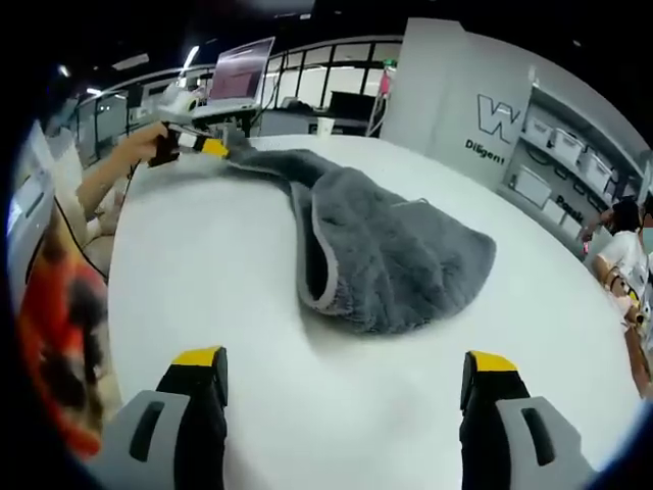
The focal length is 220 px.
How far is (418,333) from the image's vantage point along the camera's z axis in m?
0.169

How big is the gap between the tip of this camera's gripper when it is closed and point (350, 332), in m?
0.034

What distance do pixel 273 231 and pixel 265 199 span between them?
0.088m

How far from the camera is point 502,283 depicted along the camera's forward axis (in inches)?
9.85

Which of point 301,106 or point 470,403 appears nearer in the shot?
point 470,403

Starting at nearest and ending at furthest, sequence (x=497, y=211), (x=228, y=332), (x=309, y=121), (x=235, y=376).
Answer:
(x=235, y=376), (x=228, y=332), (x=497, y=211), (x=309, y=121)

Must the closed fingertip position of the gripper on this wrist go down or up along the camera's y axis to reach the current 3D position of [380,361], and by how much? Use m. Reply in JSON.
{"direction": "down", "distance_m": 0.024}

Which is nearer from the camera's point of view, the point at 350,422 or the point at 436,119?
the point at 350,422

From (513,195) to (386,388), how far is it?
87.44 inches

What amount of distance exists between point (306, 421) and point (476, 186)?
96.9 cm

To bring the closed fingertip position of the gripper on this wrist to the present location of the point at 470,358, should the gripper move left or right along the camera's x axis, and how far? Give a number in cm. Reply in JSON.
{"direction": "right", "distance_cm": 5.6}

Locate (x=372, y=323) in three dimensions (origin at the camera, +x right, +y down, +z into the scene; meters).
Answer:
(0.027, 0.053, 0.162)

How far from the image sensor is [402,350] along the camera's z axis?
15.5 centimetres

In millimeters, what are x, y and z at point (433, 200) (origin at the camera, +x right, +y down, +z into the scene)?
(212, -122, 440)

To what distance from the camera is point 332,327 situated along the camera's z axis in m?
0.162

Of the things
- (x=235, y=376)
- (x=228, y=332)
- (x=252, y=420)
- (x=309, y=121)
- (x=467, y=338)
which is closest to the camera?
(x=252, y=420)

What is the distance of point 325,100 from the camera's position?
3.699m

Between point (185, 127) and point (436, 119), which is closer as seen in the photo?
point (185, 127)

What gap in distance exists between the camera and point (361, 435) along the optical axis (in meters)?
0.099

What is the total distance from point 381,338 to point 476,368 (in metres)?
0.091

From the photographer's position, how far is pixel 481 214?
0.458 metres

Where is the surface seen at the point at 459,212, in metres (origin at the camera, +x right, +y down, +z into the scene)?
(0.271, -0.095, 0.423)

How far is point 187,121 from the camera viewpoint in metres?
0.280

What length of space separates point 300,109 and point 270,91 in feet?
13.115

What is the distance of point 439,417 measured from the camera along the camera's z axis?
0.112 m

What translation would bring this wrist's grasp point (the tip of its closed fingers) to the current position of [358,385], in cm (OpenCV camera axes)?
(0.3, 3.4, 0.1)

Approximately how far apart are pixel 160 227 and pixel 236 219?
11.2 cm
